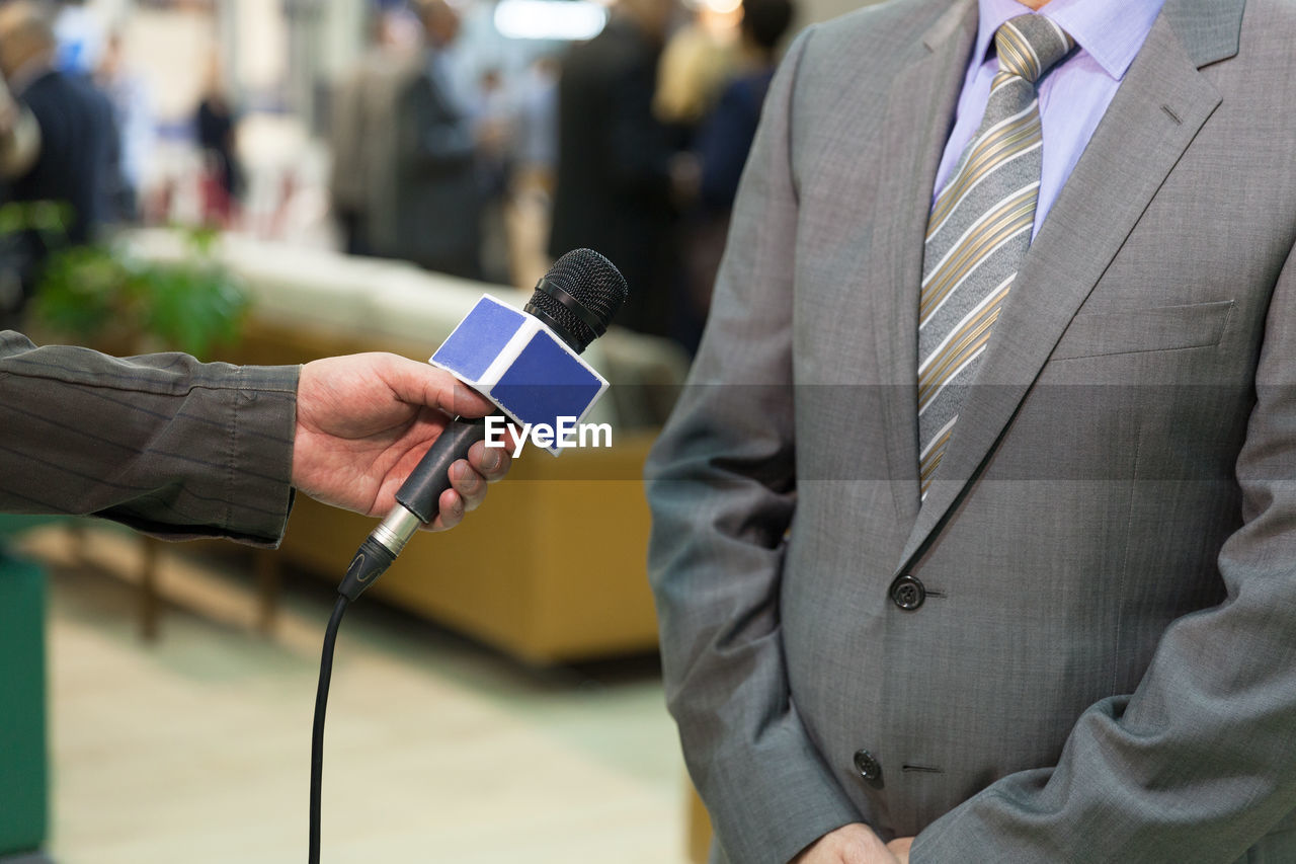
- Could you tell me the width of the tie knot?
- 1.7 inches
- Length of the black microphone grip at pixel x=412, y=504 (longest side)?
- 4.7 inches
- Say the depth of the blue and white mic cube.
- 43.7 inches
